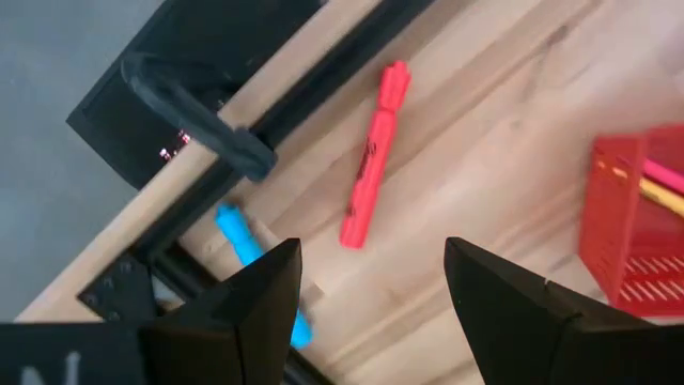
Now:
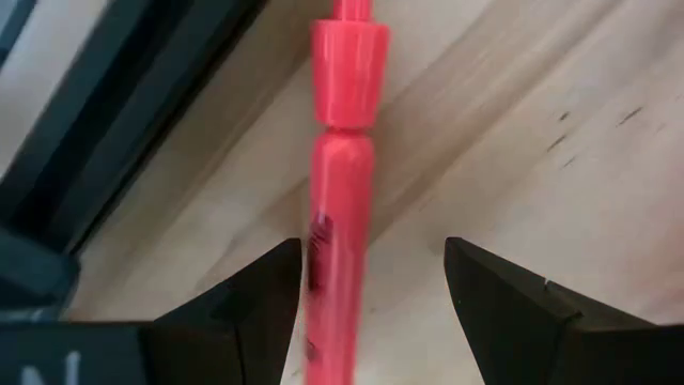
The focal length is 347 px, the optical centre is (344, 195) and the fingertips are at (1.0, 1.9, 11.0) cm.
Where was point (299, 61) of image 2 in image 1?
[373, 88]
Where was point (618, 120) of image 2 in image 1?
[511, 126]
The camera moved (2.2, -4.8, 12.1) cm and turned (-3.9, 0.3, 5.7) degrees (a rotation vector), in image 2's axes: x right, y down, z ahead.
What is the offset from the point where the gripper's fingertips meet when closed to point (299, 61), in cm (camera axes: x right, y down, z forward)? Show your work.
In image 1: (373, 88)
Lens distortion: small
Without the rotation = (373, 88) rotated by (3.9, -0.3, -5.7) degrees = (360, 59)
Parallax in x = 360 - 299 = 61 px
Pixels from centre = 360 - 344 = 16 px
Depth = (focal length * move right - pixels from centre * move ahead) / parallax = (347 * 2.2 - 16 * 12.1) / 61 = (763.4 - 193.6) / 61 = 569.8 / 61 = 9.3 cm
Right of the camera = (x - centre x) * depth / focal length = (299 - 344) * 9.3 / 347 = -1.2 cm
Down from the camera = (y - centre y) * depth / focal length = (61 - 195) * 9.3 / 347 = -3.6 cm
From the fingertips = (right, down, depth) - fingertips = (-1.2, -3.6, 9.3) - (1.0, 1.9, 11.0) = (-2.2, -5.5, -1.7) cm
Would the fingertips close on that exact spot? no
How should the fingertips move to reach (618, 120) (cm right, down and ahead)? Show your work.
In image 1: (511, 126)
Lens distortion: small
Without the rotation = (511, 126) rotated by (3.9, -0.3, -5.7) degrees = (503, 85)
Parallax in x = 503 - 618 = -115 px
Pixels from centre = 503 - 344 = 159 px
Depth = (focal length * move right - pixels from centre * move ahead) / parallax = (347 * 2.2 - 159 * 12.1) / (-115) = (763.4 - 1923.9) / (-115) = -1160.5 / (-115) = 10.1 cm
Right of the camera = (x - centre x) * depth / focal length = (618 - 344) * 10.1 / 347 = 8.0 cm
Down from the camera = (y - centre y) * depth / focal length = (120 - 195) * 10.1 / 347 = -2.2 cm
From the fingertips = (right, down, depth) - fingertips = (8.0, -2.2, 10.1) - (1.0, 1.9, 11.0) = (7.0, -4.1, -0.9) cm
Would the fingertips close on that exact spot? no
